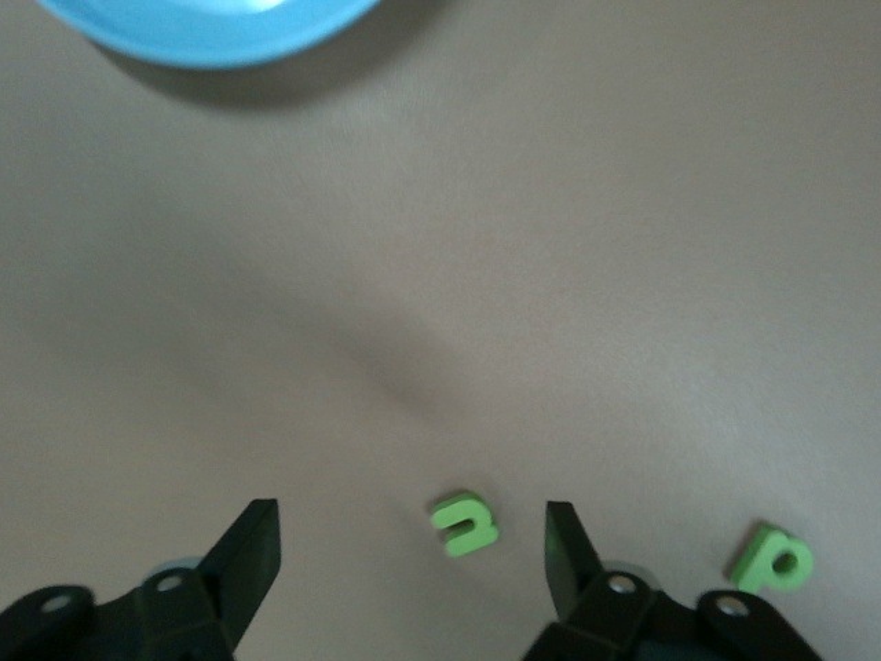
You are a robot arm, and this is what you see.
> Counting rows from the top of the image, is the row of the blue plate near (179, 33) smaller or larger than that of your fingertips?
The row number is smaller for the blue plate near (179, 33).
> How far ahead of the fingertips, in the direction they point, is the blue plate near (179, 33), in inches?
About 2.0 inches, forward only.
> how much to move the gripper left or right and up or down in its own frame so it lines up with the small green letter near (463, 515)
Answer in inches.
Move the gripper 0.7 inches to the right and 0.8 inches down.
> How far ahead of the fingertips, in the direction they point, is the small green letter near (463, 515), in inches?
About 2.5 inches, forward only.
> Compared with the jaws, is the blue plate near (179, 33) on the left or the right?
Should be left.
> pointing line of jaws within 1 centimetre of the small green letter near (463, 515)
No.
